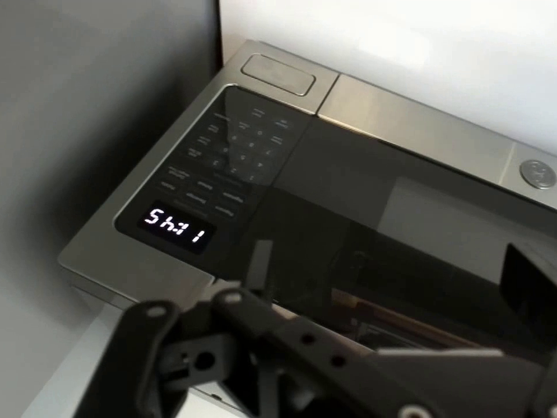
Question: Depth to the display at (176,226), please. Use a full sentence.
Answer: The camera sees the display at (176,226) at a depth of 30.8 centimeters.

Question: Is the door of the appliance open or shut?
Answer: The door is shut.

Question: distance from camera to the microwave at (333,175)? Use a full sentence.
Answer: The range from the camera to the microwave at (333,175) is 34.5 centimeters.

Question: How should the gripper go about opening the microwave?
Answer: Press the large rectangular steel button firmly with a closed fingertip, keeping clear of the door as it swings out.

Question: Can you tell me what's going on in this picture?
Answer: A black robotic gripper is in front of a stainless steel and black microwave with a lit digital display, seen upside down.

